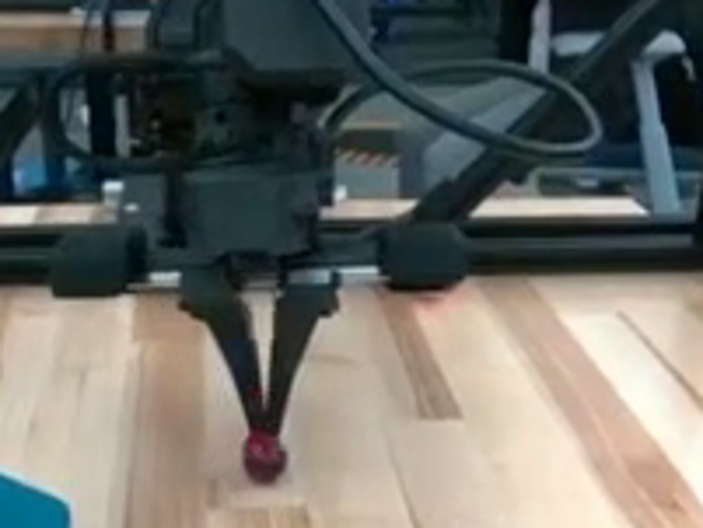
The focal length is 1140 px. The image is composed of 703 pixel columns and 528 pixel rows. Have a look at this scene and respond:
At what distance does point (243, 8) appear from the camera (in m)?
0.443

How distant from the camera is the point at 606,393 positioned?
630 millimetres

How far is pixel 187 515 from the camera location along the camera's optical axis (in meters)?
0.492

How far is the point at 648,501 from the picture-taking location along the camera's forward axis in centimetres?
52.0

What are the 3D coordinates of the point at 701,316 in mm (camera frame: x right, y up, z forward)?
(228, -36, 751)

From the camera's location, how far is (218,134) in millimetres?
498

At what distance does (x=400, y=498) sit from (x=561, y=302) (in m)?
0.293

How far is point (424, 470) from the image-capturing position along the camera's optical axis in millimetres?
539

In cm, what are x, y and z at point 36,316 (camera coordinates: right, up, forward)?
(-20.0, -3.4, 71.3)

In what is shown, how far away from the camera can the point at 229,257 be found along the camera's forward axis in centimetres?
50.9

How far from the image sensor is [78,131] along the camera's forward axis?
3357 mm

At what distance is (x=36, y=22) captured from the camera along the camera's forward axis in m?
2.102

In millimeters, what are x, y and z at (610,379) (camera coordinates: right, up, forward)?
(147, -67, 652)
